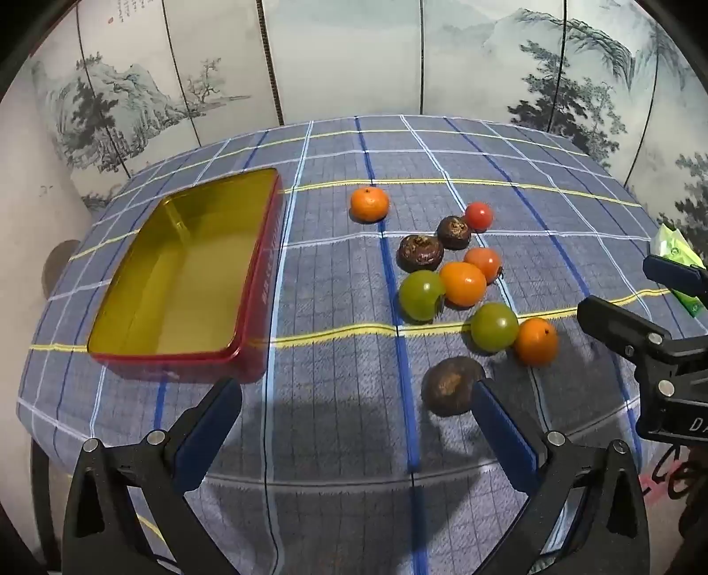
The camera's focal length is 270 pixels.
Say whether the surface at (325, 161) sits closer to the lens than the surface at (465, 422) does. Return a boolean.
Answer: false
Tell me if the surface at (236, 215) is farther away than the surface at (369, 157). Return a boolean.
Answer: false
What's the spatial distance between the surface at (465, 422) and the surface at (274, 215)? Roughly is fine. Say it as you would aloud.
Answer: twenty-four centimetres
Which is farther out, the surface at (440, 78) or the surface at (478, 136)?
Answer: the surface at (440, 78)
